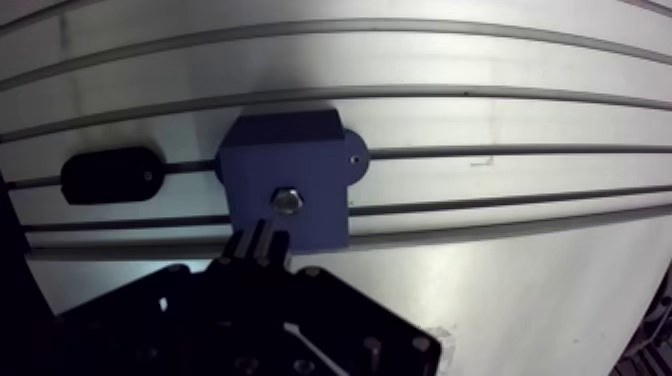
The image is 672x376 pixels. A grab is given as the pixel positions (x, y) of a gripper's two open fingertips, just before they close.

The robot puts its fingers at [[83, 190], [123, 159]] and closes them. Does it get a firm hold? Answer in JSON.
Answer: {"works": false, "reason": "too_narrow"}

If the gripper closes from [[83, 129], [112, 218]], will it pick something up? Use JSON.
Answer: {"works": true}

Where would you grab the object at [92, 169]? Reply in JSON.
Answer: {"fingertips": [[92, 139], [110, 209]]}

